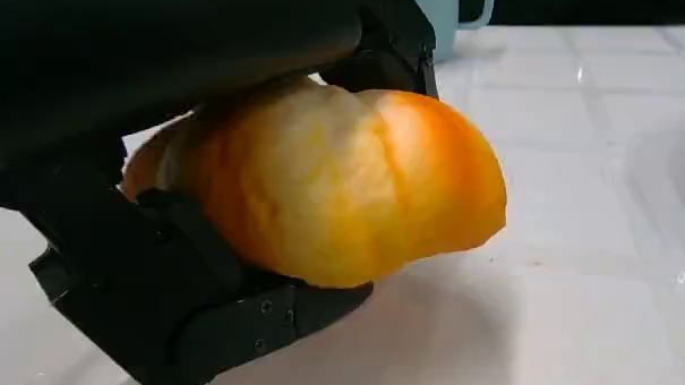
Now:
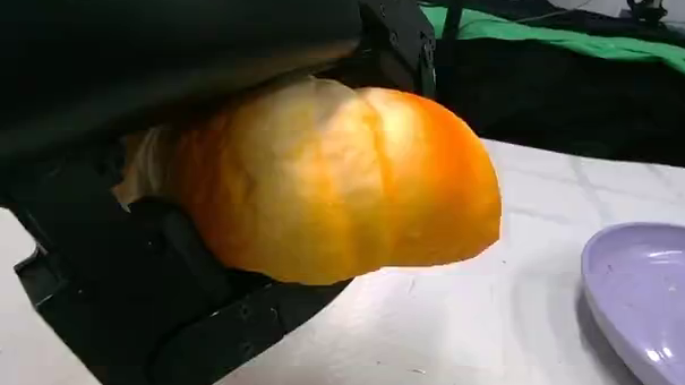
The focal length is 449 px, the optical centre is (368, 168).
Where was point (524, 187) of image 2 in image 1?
[614, 66]
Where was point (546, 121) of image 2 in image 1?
[619, 2]
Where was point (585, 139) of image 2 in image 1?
[669, 14]
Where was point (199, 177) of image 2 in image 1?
moved
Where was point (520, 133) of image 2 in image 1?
[590, 20]
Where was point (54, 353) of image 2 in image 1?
hidden
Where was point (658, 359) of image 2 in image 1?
out of view
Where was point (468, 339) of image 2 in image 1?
[588, 223]
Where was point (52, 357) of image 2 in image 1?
hidden
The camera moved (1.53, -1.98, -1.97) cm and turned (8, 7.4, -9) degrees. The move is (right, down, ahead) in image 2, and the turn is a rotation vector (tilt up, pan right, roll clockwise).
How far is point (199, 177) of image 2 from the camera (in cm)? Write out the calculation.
Match in image 1: it moved, so can't triangulate
Depth by eye ≈ 8.4 cm
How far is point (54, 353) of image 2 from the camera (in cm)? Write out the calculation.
Match in image 1: hidden, so can't triangulate
Depth by eye ≈ 17.9 cm
